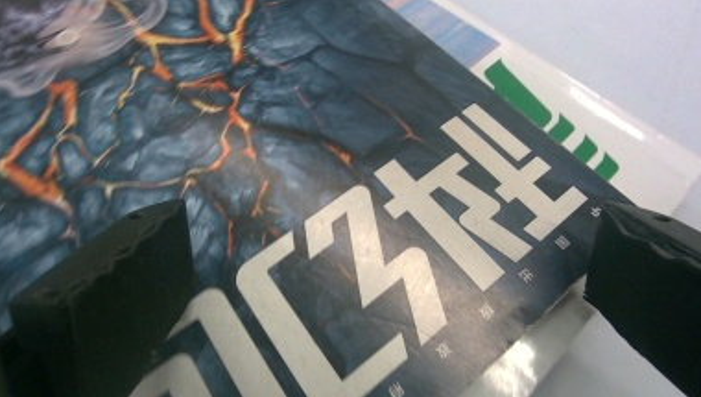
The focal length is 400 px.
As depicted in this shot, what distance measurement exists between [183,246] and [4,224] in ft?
0.171

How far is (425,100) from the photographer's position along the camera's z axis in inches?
4.27

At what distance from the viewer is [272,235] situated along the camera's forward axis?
9.2cm

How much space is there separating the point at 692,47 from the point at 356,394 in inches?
7.65

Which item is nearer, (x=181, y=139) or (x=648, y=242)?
(x=648, y=242)

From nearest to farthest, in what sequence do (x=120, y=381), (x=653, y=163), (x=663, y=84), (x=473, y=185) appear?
(x=120, y=381) → (x=473, y=185) → (x=653, y=163) → (x=663, y=84)

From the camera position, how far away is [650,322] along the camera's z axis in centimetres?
7.0

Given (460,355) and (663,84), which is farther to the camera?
(663,84)

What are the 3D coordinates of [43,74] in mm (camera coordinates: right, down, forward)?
(-97, -39, 125)

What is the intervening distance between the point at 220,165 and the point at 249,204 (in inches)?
0.56

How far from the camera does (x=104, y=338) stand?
2.43 inches

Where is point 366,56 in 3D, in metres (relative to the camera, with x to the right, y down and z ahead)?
(0.005, -0.043, 0.121)

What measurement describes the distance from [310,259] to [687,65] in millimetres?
174

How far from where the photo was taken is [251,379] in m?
0.078

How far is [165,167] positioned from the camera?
0.334 feet

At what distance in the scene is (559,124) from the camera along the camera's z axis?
4.92 inches

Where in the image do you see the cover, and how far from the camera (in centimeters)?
[351, 246], 9.0 centimeters

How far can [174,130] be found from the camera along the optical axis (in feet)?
0.352
